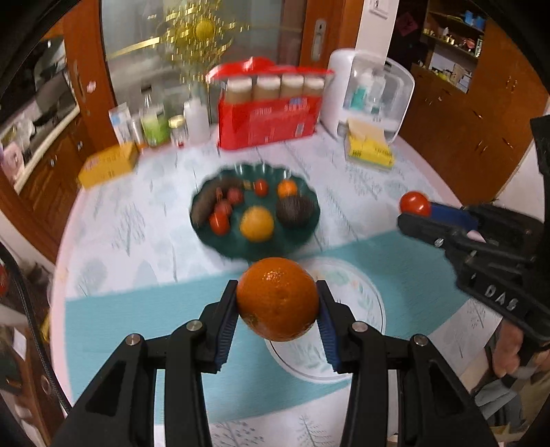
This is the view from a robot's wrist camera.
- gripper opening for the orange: 4.2 centimeters.
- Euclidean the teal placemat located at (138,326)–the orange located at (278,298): 30.2 centimeters.
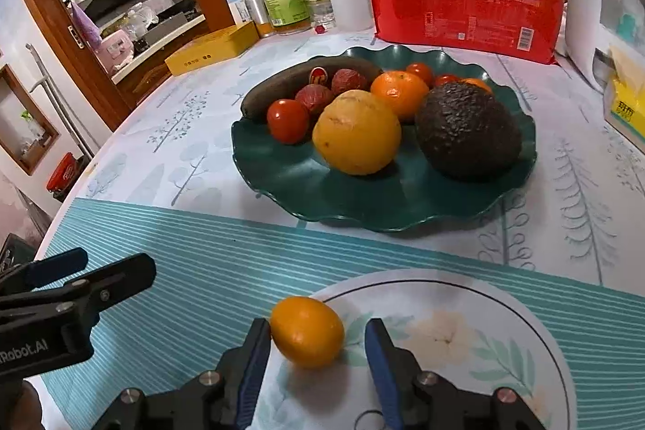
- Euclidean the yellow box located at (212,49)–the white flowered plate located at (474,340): 56.7 centimeters.
